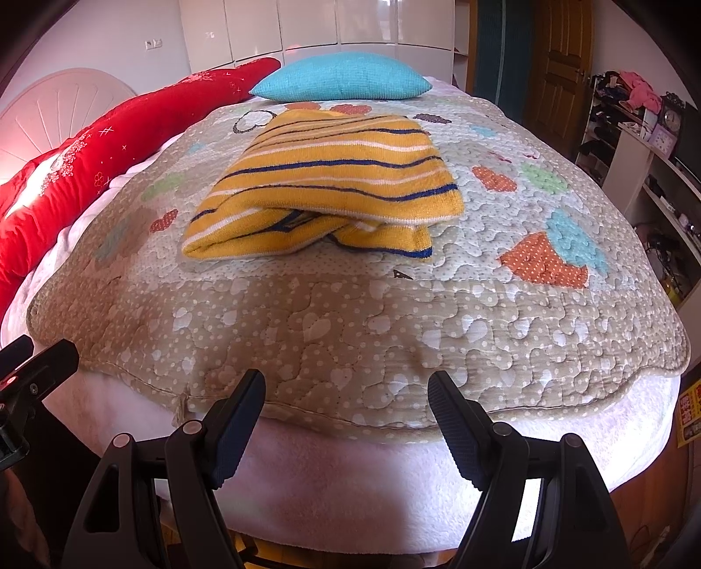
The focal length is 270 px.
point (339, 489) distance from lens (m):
0.110
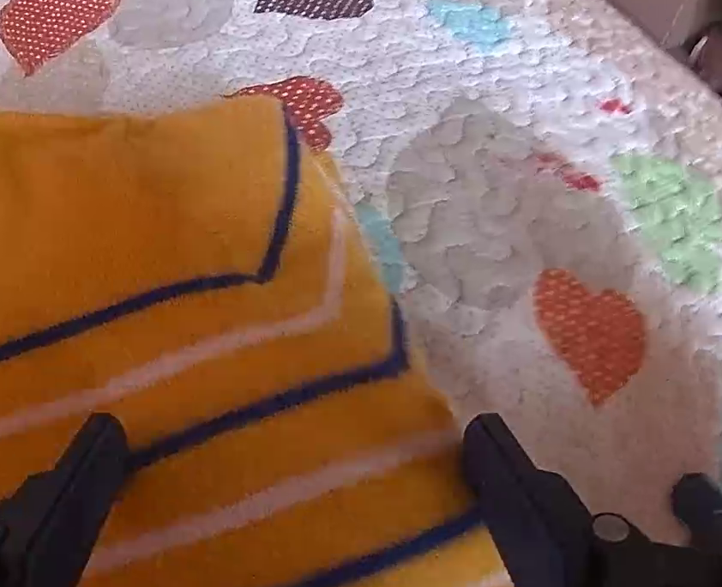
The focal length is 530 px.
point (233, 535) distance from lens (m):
0.101
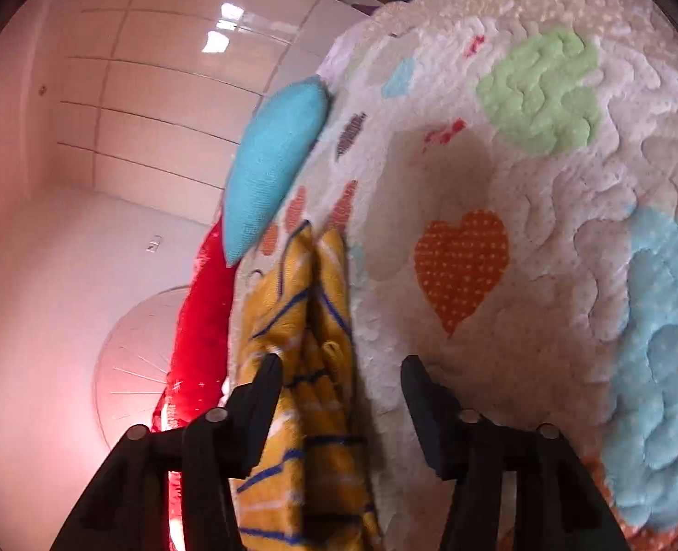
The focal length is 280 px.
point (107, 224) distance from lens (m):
1.789
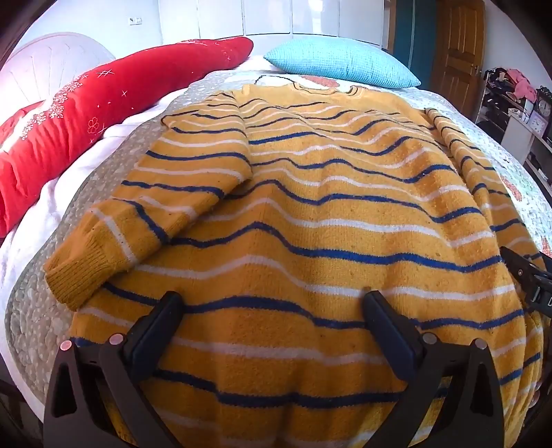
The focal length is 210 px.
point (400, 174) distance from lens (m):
0.153
